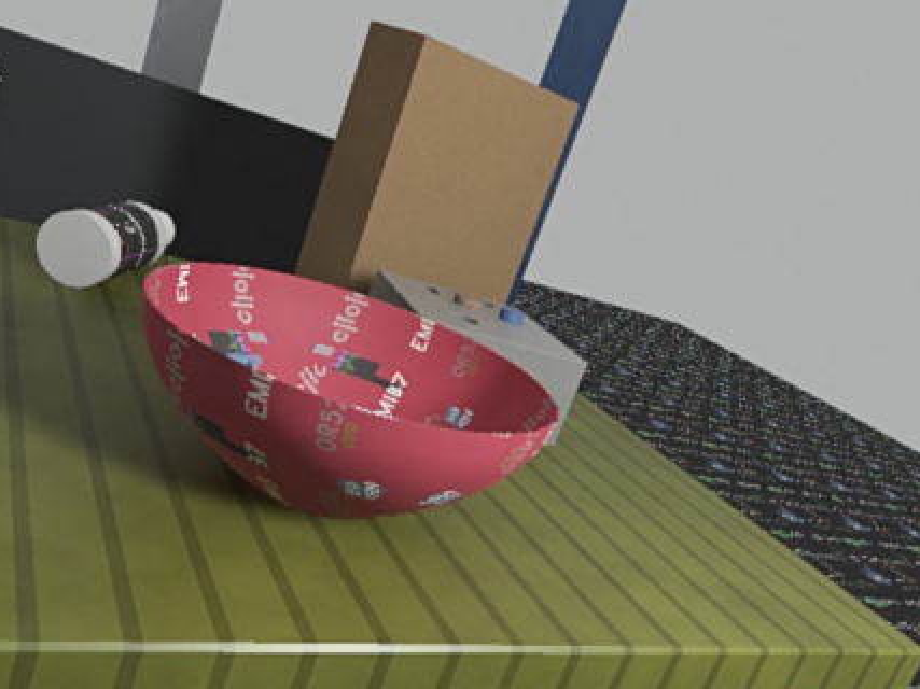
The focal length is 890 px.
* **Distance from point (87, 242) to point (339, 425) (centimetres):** 34 cm
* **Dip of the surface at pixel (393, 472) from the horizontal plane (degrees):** 61°
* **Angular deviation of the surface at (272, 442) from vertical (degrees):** 32°
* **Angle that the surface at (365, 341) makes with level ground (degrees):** 62°
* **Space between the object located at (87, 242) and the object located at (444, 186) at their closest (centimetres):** 10 cm
